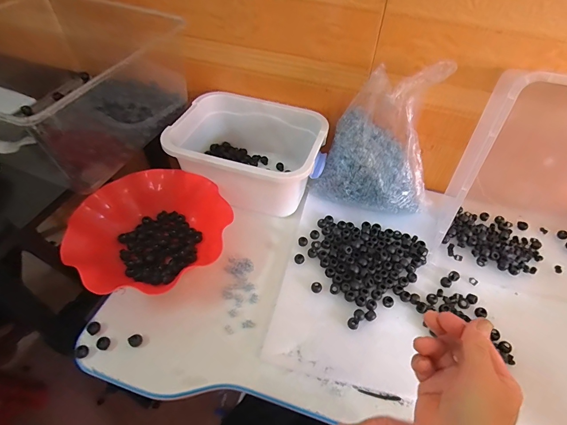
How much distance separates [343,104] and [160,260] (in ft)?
1.381

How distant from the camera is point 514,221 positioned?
576mm

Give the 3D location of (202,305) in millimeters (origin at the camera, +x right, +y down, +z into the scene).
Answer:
(-116, 134, 480)

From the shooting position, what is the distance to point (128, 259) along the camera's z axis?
520mm

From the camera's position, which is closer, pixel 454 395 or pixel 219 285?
pixel 454 395

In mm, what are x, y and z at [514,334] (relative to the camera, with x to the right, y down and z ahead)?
(324, 171, 452)

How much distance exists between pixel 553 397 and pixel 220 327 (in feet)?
1.422

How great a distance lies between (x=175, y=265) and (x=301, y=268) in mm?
194

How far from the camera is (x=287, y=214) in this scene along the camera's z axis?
58.3 centimetres

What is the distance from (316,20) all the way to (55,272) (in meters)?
1.317

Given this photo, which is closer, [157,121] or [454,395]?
[454,395]

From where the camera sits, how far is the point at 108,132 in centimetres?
57.0

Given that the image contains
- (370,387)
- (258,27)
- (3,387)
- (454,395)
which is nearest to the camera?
(454,395)

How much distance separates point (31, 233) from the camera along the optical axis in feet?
1.522

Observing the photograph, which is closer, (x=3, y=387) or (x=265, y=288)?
(x=265, y=288)

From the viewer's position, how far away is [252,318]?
0.464 meters

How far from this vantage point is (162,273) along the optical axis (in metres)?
0.500

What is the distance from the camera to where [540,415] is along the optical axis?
390 mm

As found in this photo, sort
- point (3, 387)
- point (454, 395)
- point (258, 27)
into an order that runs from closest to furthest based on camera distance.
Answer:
point (454, 395), point (258, 27), point (3, 387)

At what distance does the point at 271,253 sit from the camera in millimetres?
544

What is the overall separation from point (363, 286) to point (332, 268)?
0.053 m

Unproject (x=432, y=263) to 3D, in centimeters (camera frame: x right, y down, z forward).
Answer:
(23.4, 8.0, 51.2)

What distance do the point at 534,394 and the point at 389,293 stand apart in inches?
8.11
